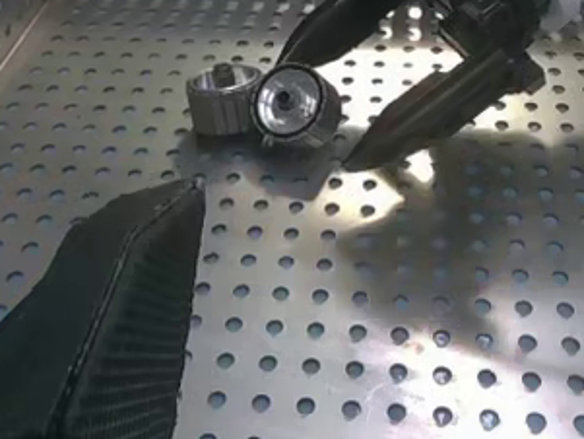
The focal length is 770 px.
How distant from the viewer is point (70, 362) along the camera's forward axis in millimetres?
66

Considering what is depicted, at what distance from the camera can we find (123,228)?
3.27 inches

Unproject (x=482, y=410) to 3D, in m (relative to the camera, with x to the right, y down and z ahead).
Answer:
(0.060, 0.060, 0.244)

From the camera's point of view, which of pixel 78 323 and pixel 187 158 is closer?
pixel 78 323

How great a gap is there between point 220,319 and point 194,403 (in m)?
0.03

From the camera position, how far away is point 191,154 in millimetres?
338

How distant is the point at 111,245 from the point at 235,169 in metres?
0.25

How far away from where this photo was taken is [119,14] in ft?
1.38

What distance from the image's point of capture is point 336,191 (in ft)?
1.03

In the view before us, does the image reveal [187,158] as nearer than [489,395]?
No

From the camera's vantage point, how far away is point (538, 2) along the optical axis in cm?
27.2

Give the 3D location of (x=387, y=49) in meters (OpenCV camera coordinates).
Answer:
(0.049, -0.087, 0.383)

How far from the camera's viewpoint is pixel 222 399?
25.5 cm

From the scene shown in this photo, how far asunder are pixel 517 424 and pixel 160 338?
18.4 cm

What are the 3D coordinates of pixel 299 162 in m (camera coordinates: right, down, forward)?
(0.004, -0.025, 0.329)

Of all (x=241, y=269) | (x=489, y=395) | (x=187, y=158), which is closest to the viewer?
(x=489, y=395)

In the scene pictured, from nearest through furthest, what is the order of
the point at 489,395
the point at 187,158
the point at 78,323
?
the point at 78,323
the point at 489,395
the point at 187,158

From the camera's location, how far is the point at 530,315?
26.5 centimetres

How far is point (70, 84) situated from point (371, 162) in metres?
0.17

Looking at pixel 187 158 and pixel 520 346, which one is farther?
pixel 187 158

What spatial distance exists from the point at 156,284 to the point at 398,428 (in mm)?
176

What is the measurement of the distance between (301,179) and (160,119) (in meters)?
0.08

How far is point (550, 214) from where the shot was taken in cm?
29.6
